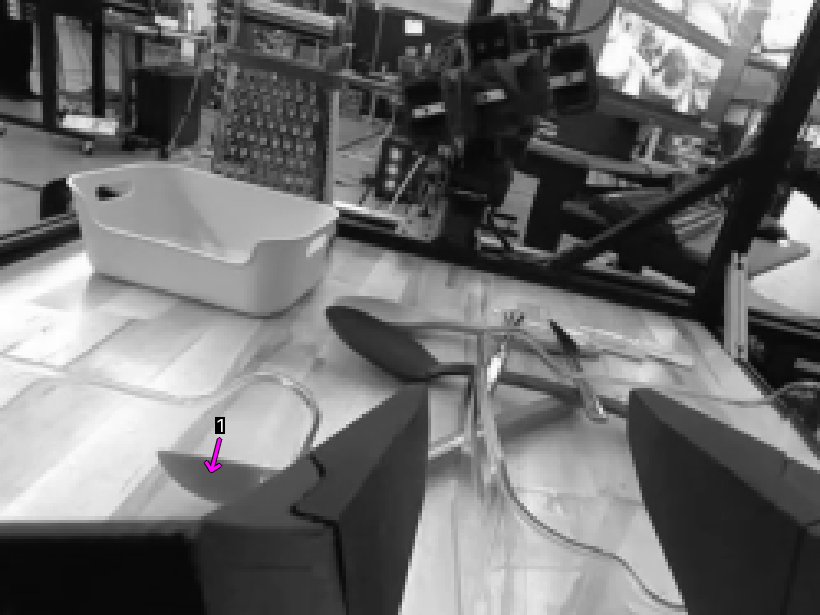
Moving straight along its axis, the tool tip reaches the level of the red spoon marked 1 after 14.1 cm.
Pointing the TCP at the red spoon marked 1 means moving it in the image down.
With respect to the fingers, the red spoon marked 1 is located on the left.
